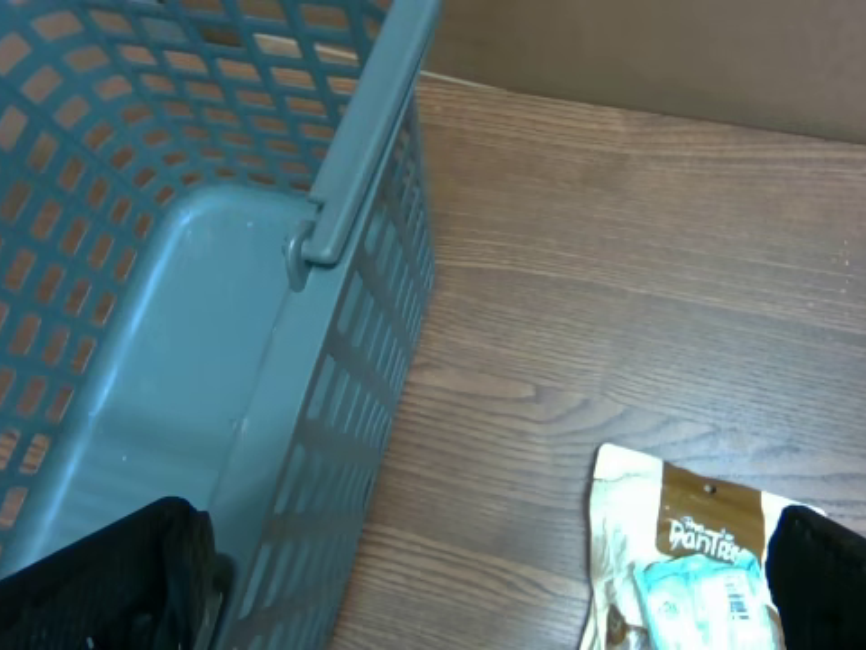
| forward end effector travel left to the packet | 20.7 cm |
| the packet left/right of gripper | right |
